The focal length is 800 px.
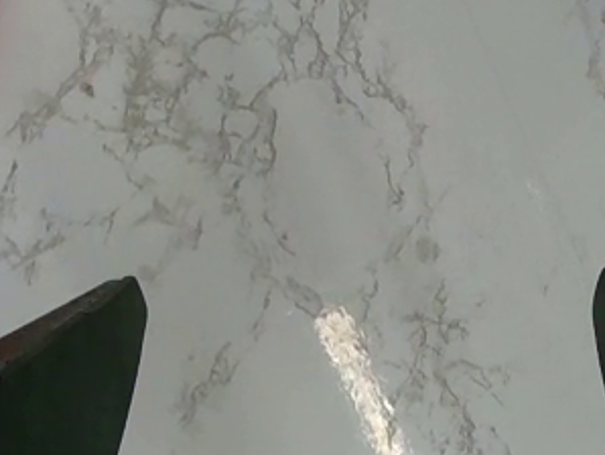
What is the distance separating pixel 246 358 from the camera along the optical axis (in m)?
0.365

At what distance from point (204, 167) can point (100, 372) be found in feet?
0.824

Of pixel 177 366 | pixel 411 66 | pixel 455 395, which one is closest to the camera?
pixel 177 366

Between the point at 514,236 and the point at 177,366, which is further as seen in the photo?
the point at 514,236

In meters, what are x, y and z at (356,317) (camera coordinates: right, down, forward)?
(0.026, 0.043, 0.379)

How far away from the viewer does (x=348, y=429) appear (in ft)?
1.212

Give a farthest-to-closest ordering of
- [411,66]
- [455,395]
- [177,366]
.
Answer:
1. [411,66]
2. [455,395]
3. [177,366]

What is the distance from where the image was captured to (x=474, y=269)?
0.397m

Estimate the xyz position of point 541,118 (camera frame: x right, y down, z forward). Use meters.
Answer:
(0.130, -0.059, 0.421)

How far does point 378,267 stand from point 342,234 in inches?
0.94

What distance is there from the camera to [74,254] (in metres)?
0.356

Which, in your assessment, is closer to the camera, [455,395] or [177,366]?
[177,366]

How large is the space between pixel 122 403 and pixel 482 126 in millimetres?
310

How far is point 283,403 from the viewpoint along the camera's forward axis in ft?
1.198

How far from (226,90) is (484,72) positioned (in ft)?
0.455

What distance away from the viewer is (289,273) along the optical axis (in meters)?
0.376

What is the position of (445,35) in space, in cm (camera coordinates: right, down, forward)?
(7.7, -10.2, 41.6)

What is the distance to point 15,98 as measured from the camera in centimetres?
36.2

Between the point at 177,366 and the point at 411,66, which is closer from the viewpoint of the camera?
the point at 177,366

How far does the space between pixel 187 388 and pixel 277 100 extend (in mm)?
141

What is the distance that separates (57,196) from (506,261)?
21.8 centimetres

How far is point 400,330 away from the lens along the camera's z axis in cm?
38.3

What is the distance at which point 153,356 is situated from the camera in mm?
356
